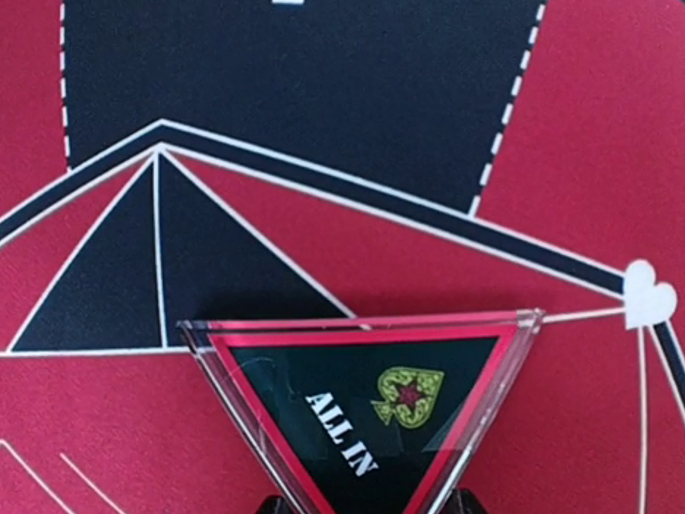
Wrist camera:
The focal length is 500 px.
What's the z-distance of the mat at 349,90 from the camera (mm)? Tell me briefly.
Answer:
Depth: 104 millimeters.
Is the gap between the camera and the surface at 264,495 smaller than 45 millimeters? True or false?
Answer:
False.
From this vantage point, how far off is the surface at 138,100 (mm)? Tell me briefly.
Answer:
It's roughly 103 millimeters from the lens.
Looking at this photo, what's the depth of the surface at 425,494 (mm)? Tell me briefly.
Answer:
It's 91 millimeters away.
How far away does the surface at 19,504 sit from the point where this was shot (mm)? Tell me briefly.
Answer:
Around 94 millimeters.
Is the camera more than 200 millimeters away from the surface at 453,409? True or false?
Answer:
False.
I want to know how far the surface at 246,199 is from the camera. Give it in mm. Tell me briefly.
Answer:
Approximately 101 millimeters.
